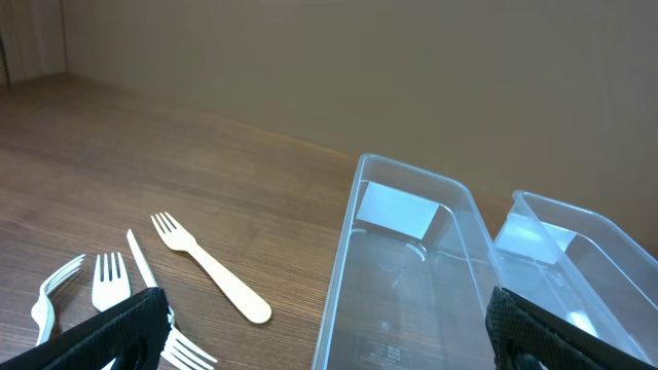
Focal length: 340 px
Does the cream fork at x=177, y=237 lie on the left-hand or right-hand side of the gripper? Left, judging by the image.
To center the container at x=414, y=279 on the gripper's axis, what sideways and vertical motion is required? The alignment correction needed for the container at x=414, y=279 in the gripper's frame is 9.7 centimetres to the right and 18.9 centimetres down.
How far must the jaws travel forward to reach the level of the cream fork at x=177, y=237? Approx. 20.4 centimetres.
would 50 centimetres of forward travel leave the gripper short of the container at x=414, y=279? no
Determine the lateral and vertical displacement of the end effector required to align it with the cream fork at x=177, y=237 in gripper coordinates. It's 15.2 centimetres to the left and 12.0 centimetres down.
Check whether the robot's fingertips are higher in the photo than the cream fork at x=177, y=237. No.
